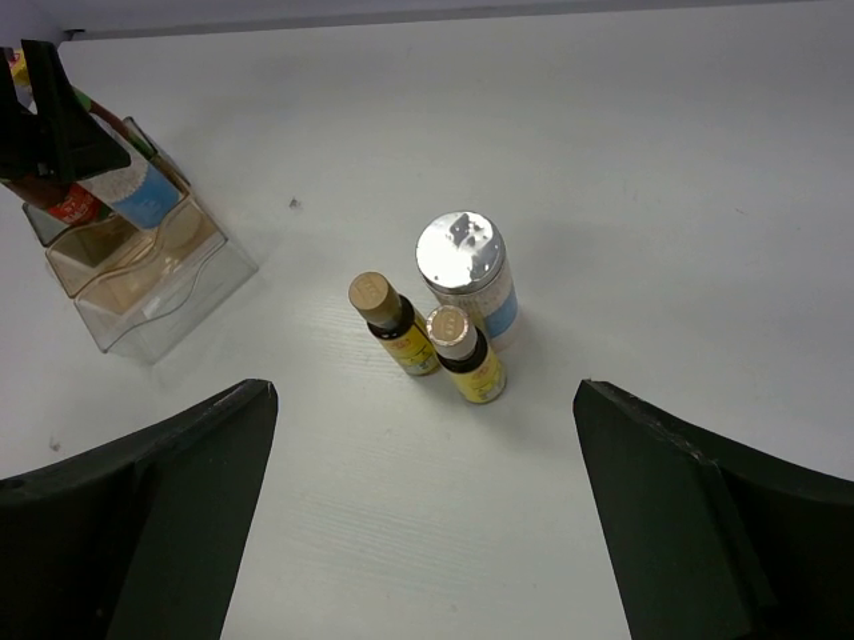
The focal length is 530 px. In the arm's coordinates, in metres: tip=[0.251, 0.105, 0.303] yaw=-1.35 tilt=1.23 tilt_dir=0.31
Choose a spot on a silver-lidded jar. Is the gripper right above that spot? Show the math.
Silver-lidded jar: pixel (461, 252)
Where the gripper would land: (514, 473)
Offset right in the image ≈ -0.015 m
Offset up in the image ≈ 0.125 m
Image right, in the arm's axes = (cos(yaw), sin(yaw)) = (cos(-1.35), sin(-1.35)) = (0.219, -0.976)
Image up, in the arm's axes = (-sin(yaw), cos(yaw)) = (0.976, 0.219)
Move = offset right · image right + offset up · image up = -0.015 · (0.219, -0.976) + 0.125 · (0.976, 0.219) = (0.119, 0.042) m
New position = tip + move = (0.251, 0.105) + (0.119, 0.042) = (0.370, 0.147) m
Distance to move = √(0.119² + 0.042²) = 0.126 m
Lined up (within 0.02 m)? 0.126 ≥ 0.02, so no
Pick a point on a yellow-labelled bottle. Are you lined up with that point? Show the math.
Yellow-labelled bottle: pixel (395, 323)
Where the gripper would land: (514, 473)
Offset right in the image ≈ -0.066 m
Offset up in the image ≈ 0.093 m
Image right, in the arm's axes = (cos(yaw), sin(yaw)) = (cos(-1.35), sin(-1.35)) = (0.219, -0.976)
Image up, in the arm's axes = (-sin(yaw), cos(yaw)) = (0.976, 0.219)
Move = offset right · image right + offset up · image up = -0.066 · (0.219, -0.976) + 0.093 · (0.976, 0.219) = (0.076, 0.085) m
New position = tip + move = (0.251, 0.105) + (0.076, 0.085) = (0.327, 0.190) m
Distance to move = √(0.076² + 0.085²) = 0.114 m
Lined up (within 0.02 m)? 0.114 ≥ 0.02, so no
